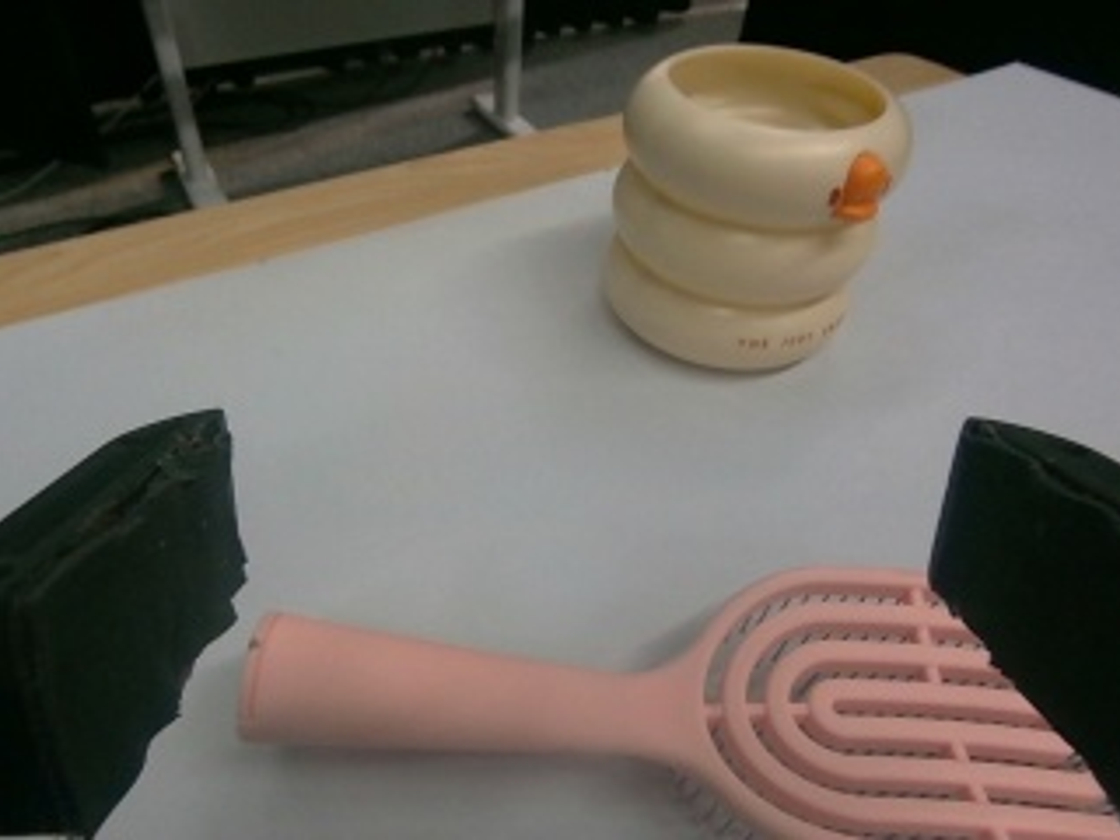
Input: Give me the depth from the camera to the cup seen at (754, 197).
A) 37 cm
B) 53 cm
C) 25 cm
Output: C
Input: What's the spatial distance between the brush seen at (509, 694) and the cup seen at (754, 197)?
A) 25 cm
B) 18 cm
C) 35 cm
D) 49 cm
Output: B
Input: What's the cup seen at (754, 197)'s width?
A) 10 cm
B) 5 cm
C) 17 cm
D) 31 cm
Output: A
